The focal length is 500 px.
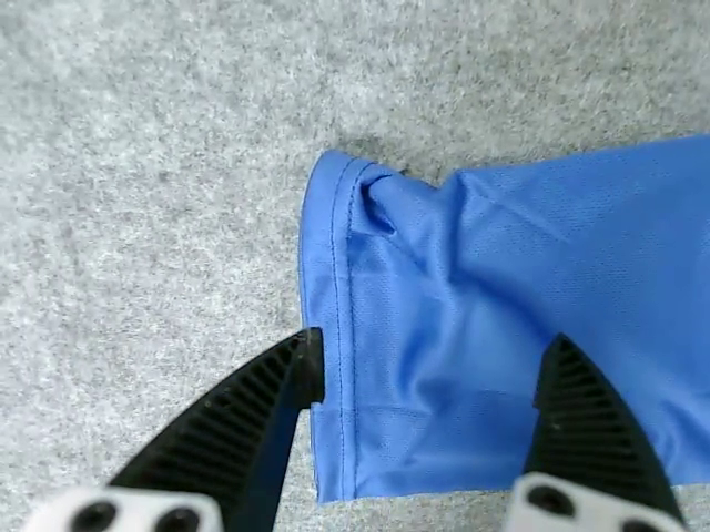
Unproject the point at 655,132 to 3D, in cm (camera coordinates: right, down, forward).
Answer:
(10.8, -4.4, 17.4)

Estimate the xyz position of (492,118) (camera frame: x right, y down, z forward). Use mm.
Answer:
(51, -49, 173)

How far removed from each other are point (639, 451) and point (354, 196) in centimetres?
10.9

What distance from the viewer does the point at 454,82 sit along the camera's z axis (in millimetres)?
168

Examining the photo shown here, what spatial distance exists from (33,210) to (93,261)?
0.088 ft

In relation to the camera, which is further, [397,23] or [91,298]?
[91,298]

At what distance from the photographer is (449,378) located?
0.658 ft

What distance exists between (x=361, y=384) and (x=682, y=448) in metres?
0.123

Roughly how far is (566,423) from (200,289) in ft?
0.473

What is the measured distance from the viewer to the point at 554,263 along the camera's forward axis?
0.177 m

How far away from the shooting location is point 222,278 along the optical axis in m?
0.196

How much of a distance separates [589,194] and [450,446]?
0.384 feet

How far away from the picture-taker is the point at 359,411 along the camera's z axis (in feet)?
0.693

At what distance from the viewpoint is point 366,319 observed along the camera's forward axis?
0.195 metres

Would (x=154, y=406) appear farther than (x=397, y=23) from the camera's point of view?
Yes

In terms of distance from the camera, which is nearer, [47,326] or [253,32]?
[253,32]

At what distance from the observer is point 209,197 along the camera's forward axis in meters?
0.183

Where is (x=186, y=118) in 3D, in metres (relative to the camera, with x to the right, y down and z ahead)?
(-0.053, -0.049, 0.173)

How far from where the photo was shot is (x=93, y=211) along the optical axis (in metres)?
0.185

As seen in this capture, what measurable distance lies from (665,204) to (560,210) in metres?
0.032

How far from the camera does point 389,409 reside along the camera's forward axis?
21.1cm
